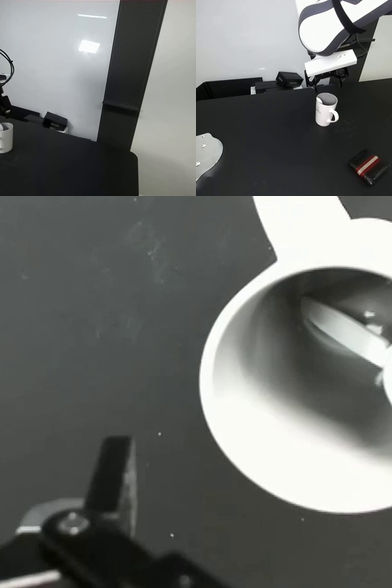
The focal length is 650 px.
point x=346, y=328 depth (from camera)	30.3cm
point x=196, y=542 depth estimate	40.5cm
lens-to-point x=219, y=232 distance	32.5cm
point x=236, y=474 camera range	37.8cm
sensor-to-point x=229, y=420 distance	22.8cm
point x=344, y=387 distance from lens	31.0cm
